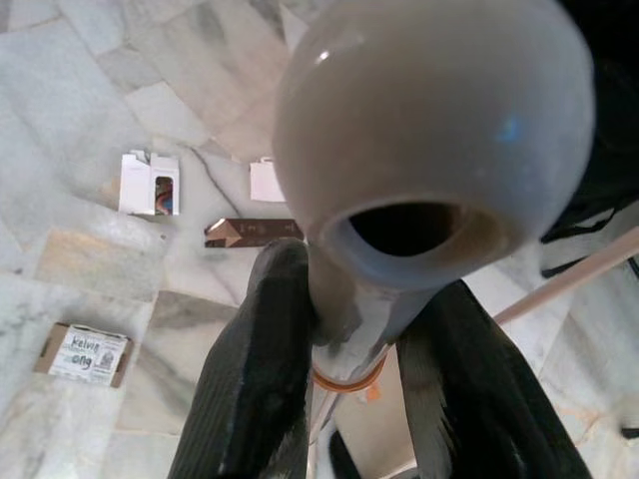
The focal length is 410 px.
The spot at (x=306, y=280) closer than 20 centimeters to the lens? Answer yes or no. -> Yes
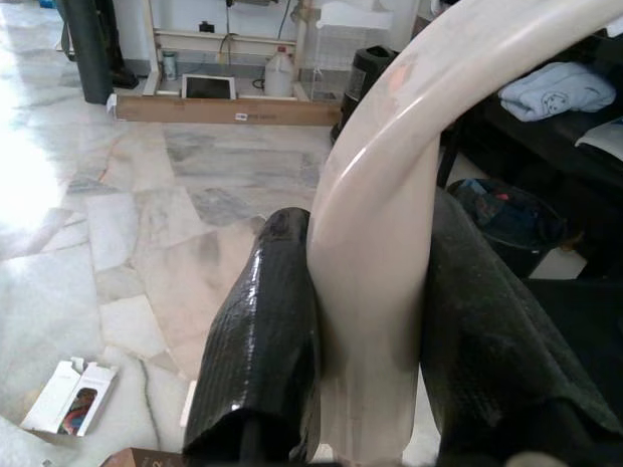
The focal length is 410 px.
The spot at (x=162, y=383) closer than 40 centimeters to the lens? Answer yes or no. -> No
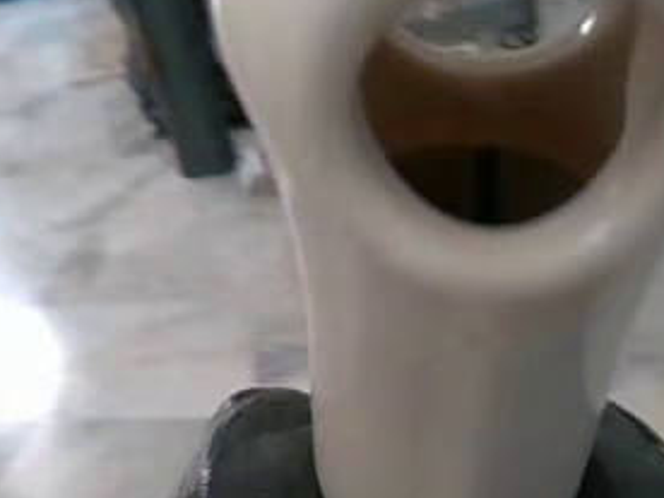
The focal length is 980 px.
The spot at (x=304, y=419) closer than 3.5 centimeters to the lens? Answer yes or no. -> No
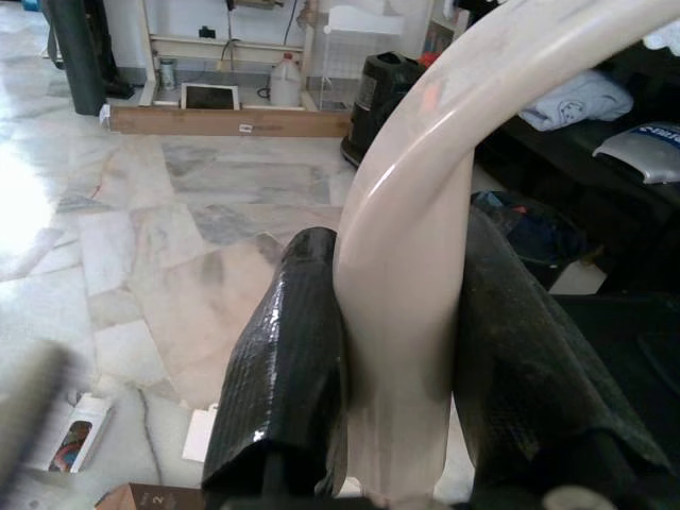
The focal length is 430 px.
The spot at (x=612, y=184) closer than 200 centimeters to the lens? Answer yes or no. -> Yes
